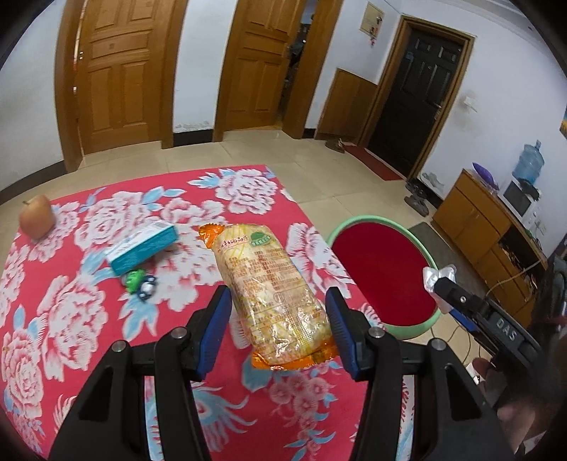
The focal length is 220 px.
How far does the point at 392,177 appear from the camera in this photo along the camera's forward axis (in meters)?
2.14

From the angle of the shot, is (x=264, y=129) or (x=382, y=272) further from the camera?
(x=264, y=129)

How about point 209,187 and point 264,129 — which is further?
point 264,129

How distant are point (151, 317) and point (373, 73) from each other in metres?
2.91

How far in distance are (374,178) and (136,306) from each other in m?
2.14

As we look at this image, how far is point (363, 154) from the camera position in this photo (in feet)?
7.92

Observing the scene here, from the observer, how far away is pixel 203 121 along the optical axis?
5.072 ft

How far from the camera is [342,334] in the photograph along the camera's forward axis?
80 millimetres

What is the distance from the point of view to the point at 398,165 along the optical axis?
232.1 cm

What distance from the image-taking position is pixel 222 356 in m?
0.18

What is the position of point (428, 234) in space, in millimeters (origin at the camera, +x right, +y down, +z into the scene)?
(1181, 2, 1455)

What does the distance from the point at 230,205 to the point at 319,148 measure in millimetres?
2041

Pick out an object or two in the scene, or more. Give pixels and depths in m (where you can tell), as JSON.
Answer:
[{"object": "snack packet", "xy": [269, 294], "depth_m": 0.106}, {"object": "cloth", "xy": [71, 312]}]

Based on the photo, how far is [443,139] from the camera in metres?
1.63

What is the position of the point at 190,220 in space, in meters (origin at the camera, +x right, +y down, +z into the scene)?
(-0.128, -0.020, 0.289)

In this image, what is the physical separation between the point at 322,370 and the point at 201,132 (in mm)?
1869

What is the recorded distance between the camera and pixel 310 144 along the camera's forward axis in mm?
2172

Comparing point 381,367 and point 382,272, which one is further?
point 382,272
